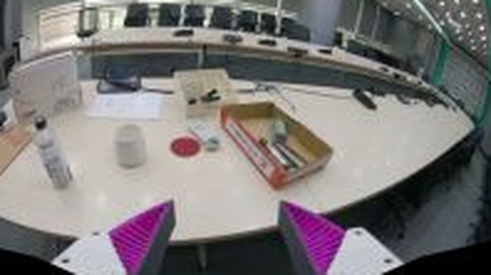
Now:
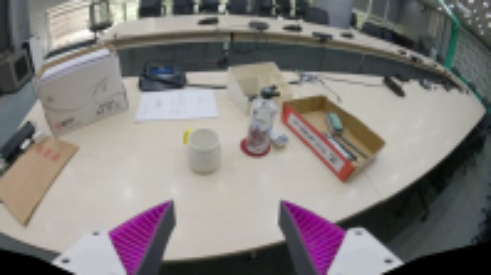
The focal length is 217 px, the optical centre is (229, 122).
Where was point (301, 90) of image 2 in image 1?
[252, 97]
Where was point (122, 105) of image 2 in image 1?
[77, 103]
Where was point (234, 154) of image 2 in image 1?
[162, 152]
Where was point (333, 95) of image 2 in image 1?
[286, 103]
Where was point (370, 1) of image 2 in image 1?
[358, 20]
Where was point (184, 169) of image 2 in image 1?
[114, 162]
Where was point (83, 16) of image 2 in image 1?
[72, 21]
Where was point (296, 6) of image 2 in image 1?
[281, 23]
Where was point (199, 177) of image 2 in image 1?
[124, 169]
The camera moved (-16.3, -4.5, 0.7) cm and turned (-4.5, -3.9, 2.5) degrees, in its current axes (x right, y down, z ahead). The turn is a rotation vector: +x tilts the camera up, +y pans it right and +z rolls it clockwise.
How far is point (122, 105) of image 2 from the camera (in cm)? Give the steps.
In image 1: (77, 103)
Lens distortion: too large to triangulate
Depth by eye: about 72.9 cm
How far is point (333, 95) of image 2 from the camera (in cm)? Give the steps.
In image 1: (286, 103)
Lens distortion: too large to triangulate
Depth by eye: about 97.8 cm
